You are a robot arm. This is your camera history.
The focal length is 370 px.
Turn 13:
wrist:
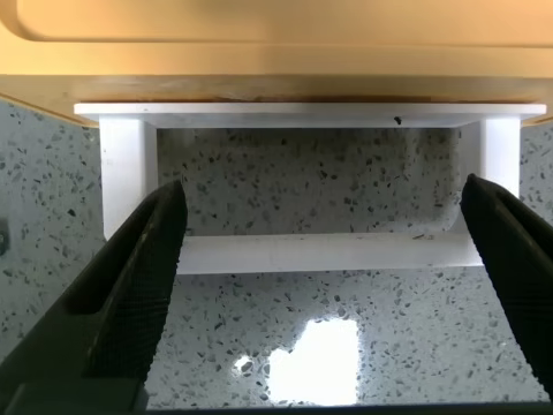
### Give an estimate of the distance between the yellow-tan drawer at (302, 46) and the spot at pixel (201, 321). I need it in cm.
Roughly 12.8 cm in a straight line.

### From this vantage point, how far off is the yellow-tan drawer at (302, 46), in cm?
It's about 9.1 cm away.

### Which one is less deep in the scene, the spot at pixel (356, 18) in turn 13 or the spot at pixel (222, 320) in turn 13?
the spot at pixel (356, 18) in turn 13

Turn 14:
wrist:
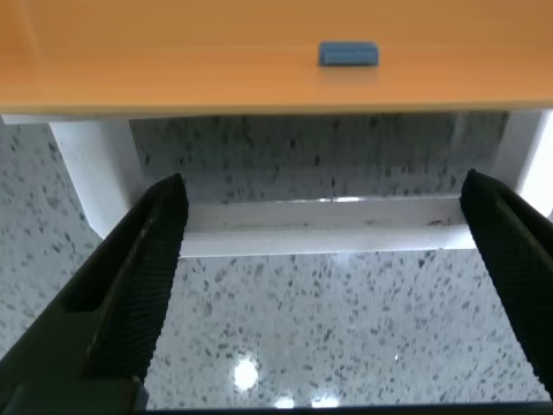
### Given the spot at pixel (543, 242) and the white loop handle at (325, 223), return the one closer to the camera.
It looks like the spot at pixel (543, 242) is nearer.

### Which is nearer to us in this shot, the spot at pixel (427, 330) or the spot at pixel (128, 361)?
The spot at pixel (128, 361) is nearer the lens.

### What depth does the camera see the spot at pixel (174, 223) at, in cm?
Close to 10.8 cm.

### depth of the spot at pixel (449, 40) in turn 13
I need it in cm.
I'd say 9.4 cm.

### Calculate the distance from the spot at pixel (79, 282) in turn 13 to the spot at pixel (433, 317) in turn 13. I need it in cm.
Best guess: 15.3 cm.

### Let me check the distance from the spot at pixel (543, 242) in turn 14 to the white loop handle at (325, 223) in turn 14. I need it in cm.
About 5.7 cm, straight-line.

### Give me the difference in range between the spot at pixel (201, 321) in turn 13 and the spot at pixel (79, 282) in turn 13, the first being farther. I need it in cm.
Approximately 9.1 cm.

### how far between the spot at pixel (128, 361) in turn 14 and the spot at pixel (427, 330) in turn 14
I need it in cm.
It comes to 14.4 cm.

